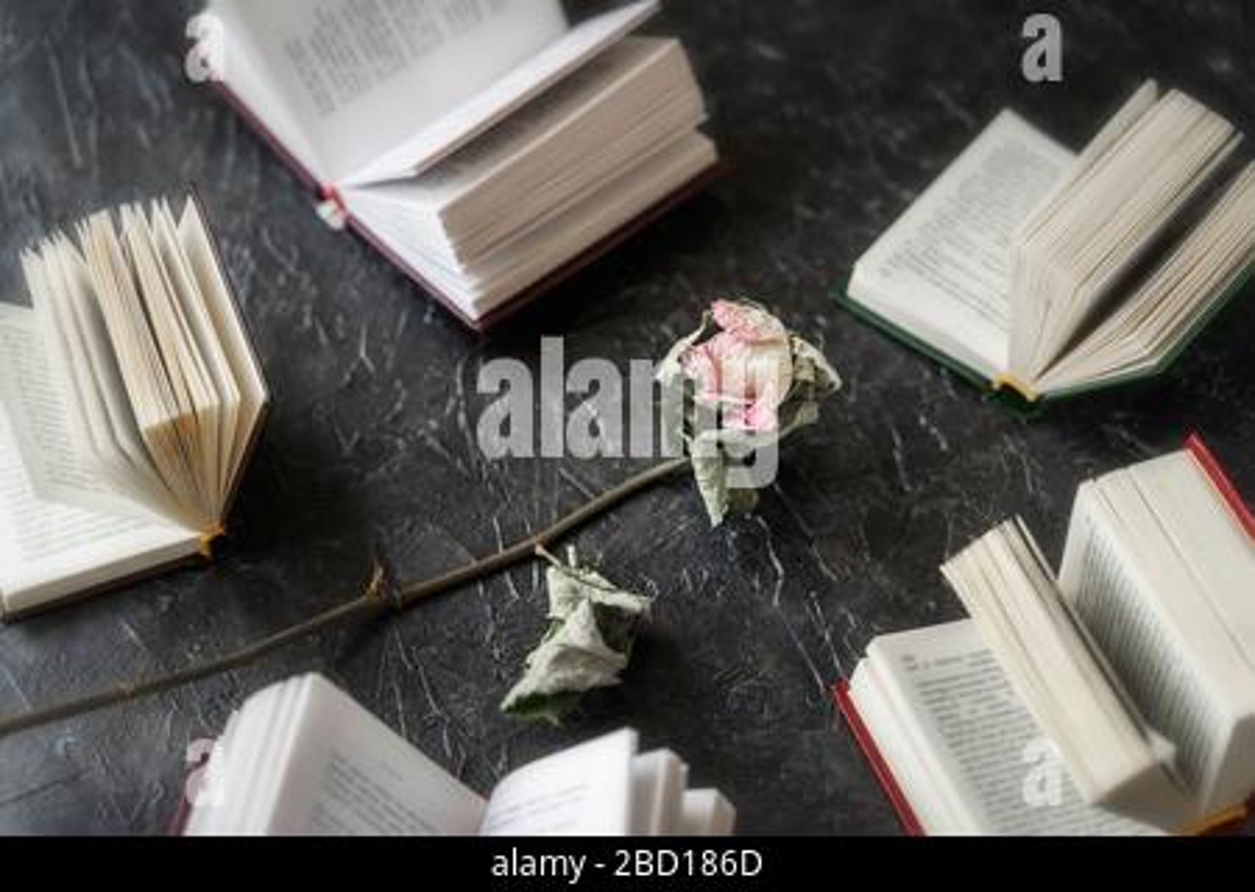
sensor-to-book page at (985, 737) distance	67.3 cm
camera-to-dried rose at (740, 397) distance	70.7 cm
more distant of the surface at (539, 355) / the open book at (411, 793)	the surface at (539, 355)
depth of the surface at (29, 519)	74.2 cm
